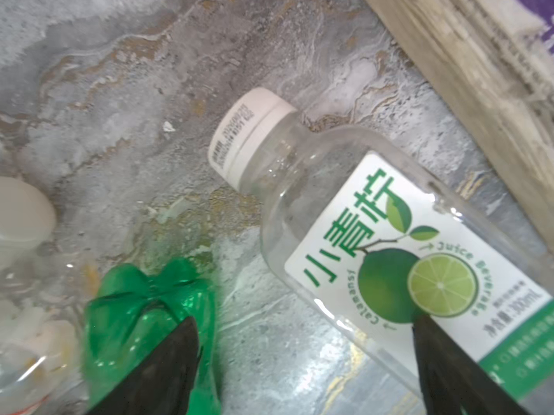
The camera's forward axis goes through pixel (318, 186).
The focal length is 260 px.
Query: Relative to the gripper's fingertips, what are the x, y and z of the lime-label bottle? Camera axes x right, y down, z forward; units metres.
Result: (0.037, -0.023, -0.004)
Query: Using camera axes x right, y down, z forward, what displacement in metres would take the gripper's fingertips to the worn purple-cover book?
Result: (0.075, -0.074, -0.001)
